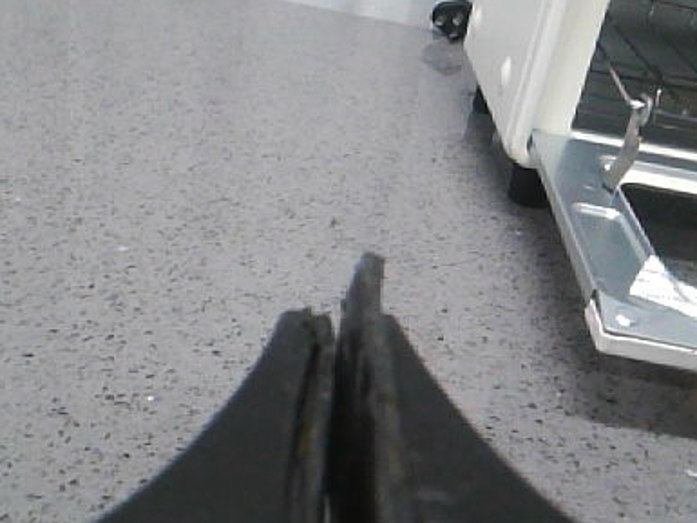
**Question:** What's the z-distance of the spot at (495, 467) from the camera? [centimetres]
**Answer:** 8.4

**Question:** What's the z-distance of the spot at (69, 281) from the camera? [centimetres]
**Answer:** 29.8

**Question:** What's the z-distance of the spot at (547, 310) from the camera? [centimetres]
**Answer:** 34.2

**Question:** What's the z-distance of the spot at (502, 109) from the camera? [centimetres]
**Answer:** 41.4

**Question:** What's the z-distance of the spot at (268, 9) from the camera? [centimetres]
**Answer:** 71.1

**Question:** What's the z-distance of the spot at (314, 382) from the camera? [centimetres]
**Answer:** 10.6

